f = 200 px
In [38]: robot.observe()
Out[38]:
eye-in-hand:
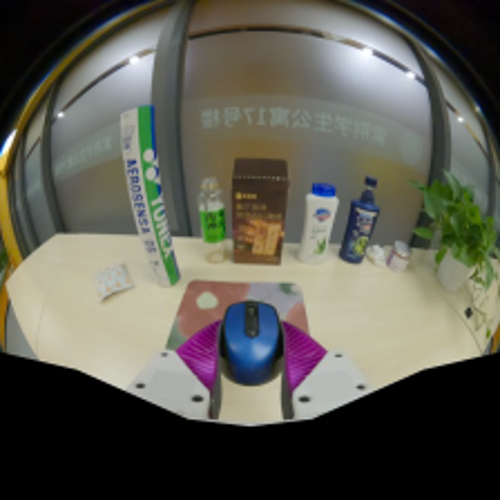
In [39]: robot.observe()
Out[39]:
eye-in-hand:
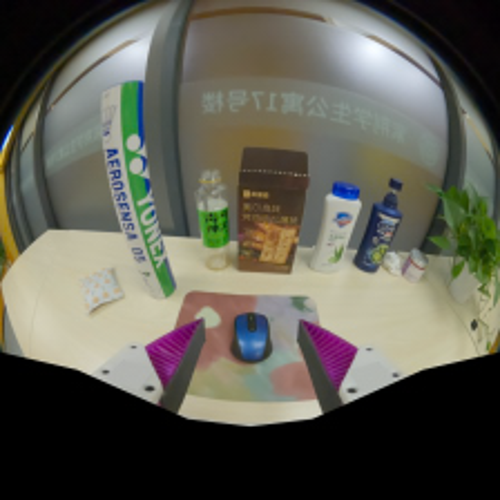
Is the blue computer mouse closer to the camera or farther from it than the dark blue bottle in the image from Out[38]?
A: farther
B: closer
B
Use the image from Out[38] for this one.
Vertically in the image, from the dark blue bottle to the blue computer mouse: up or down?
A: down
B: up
A
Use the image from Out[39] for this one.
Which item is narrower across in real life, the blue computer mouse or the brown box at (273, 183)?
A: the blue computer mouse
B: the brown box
A
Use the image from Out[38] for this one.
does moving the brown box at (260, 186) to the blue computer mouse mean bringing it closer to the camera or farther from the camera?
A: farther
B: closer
B
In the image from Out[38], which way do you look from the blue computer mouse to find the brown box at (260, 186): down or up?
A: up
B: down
A
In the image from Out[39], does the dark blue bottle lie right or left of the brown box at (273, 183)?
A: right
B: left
A
